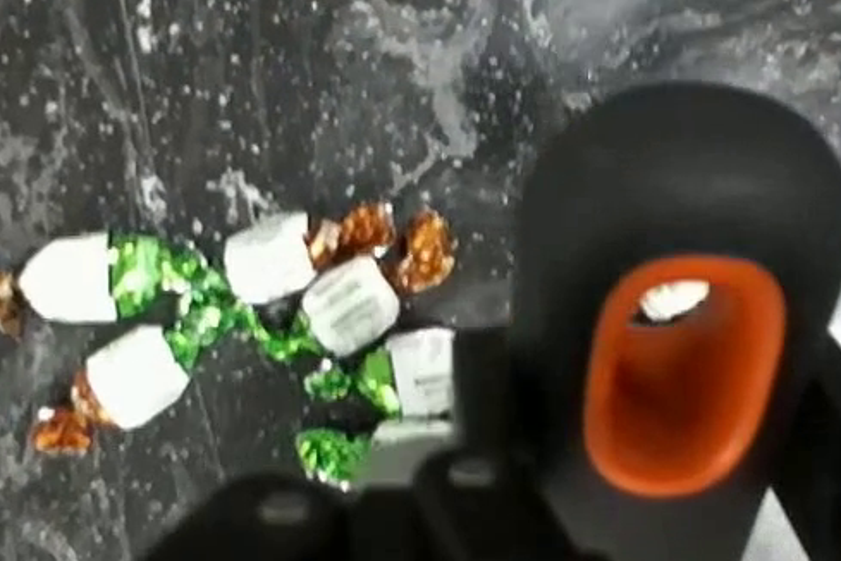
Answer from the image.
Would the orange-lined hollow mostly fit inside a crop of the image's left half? No
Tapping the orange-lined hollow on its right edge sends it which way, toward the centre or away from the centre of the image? Toward the centre
